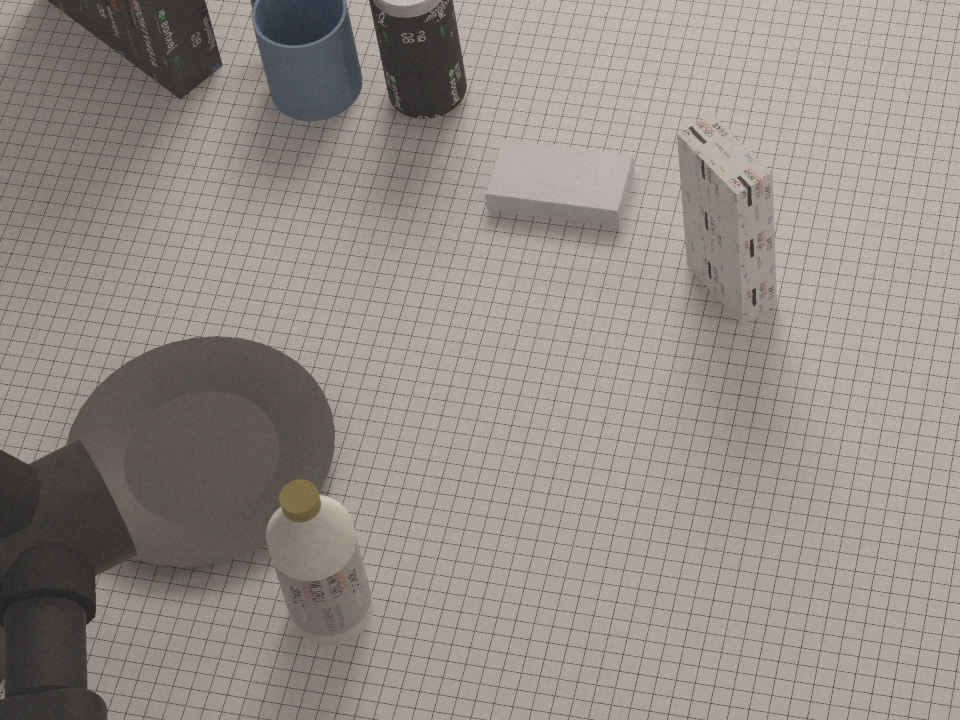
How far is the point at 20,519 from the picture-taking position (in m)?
2.07

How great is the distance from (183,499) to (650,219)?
472 millimetres

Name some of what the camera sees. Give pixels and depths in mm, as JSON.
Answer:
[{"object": "box", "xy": [728, 218], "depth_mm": 2288}, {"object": "bottle", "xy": [319, 565], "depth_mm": 2160}]

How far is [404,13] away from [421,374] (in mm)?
311

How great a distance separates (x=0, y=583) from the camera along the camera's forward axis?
2.08 metres

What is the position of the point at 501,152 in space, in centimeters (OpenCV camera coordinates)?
(1.9, -18.1, 249.5)

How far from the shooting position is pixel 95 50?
2.65 m

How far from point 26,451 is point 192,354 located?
16.1 cm

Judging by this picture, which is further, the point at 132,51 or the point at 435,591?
the point at 132,51

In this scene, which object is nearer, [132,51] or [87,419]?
[87,419]

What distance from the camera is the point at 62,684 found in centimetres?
203.0

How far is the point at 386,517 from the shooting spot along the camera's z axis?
7.609 feet

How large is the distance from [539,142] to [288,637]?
53.0 centimetres

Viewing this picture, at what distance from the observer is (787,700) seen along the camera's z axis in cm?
218.6

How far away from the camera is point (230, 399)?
7.866 feet

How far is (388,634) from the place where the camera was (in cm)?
225.7

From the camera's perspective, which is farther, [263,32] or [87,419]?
[263,32]

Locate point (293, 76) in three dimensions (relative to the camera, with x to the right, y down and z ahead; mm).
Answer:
(-164, -250, 2519)
